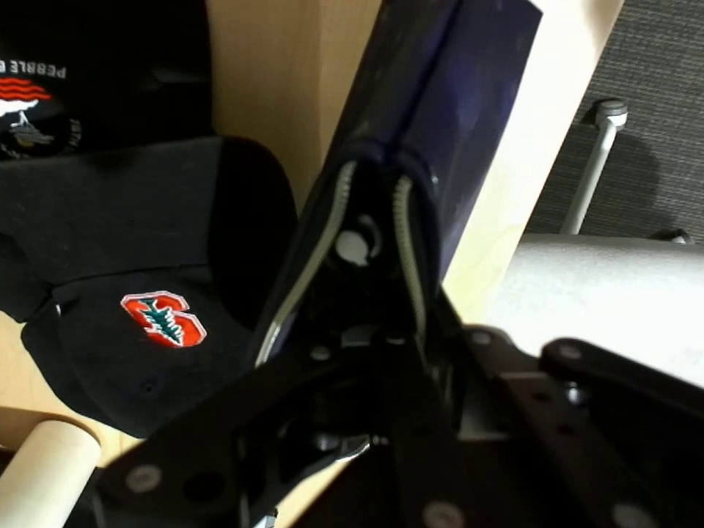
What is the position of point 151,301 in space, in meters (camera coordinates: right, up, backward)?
(-0.112, -0.021, -0.292)

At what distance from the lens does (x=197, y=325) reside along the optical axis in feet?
0.994

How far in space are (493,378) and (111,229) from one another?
0.221 meters

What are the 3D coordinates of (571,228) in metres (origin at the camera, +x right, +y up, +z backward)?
(0.399, 0.065, -1.016)

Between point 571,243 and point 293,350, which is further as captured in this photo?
point 571,243

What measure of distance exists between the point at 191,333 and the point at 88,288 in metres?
0.062

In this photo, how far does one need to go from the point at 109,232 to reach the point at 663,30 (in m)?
0.977

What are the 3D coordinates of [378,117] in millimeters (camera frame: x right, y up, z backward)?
(6, 37, -136)

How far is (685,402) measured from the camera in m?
0.108

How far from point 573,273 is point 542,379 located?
612 mm

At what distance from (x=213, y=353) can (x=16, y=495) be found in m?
0.256

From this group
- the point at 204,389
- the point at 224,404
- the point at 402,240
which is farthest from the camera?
the point at 204,389

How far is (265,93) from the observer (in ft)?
0.964

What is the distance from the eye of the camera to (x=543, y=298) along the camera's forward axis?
2.290ft

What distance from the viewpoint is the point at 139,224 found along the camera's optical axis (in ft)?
0.871

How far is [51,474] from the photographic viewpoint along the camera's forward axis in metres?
0.444

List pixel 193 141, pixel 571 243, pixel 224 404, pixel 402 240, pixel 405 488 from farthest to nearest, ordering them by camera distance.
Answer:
pixel 571 243, pixel 193 141, pixel 402 240, pixel 224 404, pixel 405 488

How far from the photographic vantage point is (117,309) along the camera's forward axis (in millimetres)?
294

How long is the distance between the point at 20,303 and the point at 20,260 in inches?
1.50

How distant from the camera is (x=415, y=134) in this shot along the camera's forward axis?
13.5 cm

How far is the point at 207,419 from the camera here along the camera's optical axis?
0.096 m

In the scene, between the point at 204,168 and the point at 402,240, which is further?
the point at 204,168

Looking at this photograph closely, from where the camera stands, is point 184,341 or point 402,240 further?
point 184,341
